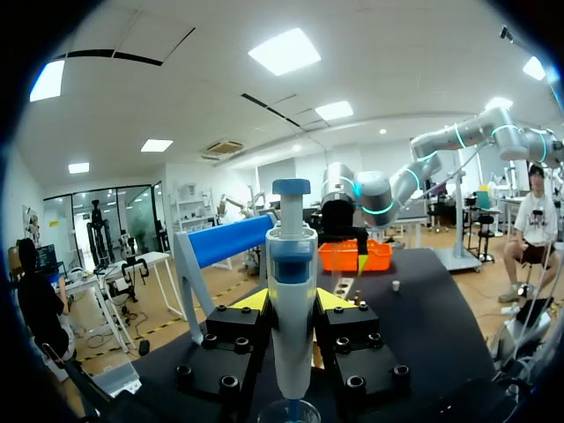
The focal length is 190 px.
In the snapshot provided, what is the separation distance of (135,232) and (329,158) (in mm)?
6352

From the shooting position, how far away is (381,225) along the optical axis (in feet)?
1.787

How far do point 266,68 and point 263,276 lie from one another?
2.120m

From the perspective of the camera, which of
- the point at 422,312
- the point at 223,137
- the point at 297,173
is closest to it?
the point at 422,312

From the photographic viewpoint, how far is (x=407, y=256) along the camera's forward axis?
0.705 m

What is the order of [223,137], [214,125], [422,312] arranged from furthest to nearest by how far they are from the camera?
[223,137]
[214,125]
[422,312]

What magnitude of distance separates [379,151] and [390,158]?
389mm

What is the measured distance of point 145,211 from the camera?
14.753 ft

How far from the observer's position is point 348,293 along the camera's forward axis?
526mm

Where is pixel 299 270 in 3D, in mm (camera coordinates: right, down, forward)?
(4, 23, 85)

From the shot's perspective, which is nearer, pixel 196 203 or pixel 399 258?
pixel 399 258

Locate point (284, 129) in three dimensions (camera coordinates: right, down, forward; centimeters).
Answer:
(-14.5, -195.9, 367.8)

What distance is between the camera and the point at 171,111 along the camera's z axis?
1.977 meters

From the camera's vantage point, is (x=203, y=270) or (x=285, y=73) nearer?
(x=285, y=73)

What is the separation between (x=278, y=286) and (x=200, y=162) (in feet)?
18.818

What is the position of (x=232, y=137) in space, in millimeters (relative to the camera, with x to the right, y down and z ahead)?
(-1270, -1806, 3628)

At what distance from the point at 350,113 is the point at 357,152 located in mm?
2120

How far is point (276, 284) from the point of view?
0.288ft

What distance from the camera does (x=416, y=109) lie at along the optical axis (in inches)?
103.86

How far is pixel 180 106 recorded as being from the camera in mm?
1931

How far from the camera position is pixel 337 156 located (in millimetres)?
5221

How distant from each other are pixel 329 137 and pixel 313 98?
1.808 m
